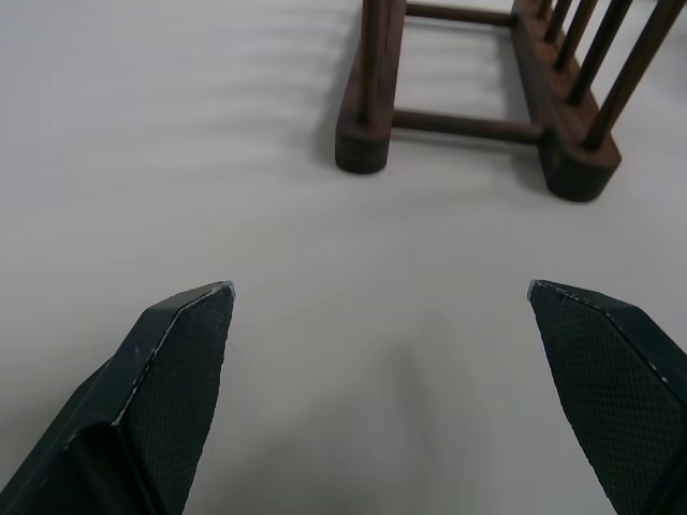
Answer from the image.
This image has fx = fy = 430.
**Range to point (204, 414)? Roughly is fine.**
8 centimetres.

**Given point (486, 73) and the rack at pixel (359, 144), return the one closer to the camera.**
The rack at pixel (359, 144).

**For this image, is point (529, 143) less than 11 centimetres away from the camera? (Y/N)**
N.

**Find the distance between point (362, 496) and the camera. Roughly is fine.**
10 centimetres.

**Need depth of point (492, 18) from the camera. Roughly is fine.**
30 centimetres.

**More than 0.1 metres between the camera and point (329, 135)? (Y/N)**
Y.

